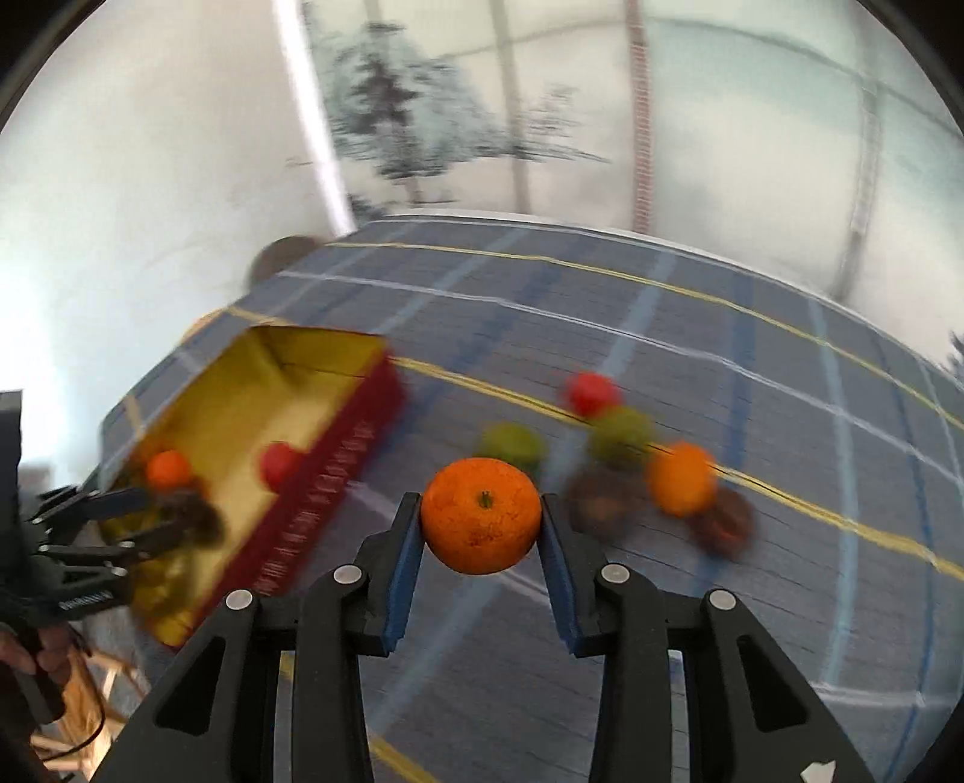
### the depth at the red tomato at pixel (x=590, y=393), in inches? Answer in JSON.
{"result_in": 8.5}

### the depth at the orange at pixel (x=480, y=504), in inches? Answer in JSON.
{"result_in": 4.0}

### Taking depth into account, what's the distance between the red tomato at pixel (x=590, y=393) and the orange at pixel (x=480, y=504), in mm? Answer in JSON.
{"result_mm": 137}

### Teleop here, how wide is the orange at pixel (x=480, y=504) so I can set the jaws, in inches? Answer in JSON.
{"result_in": 1.4}

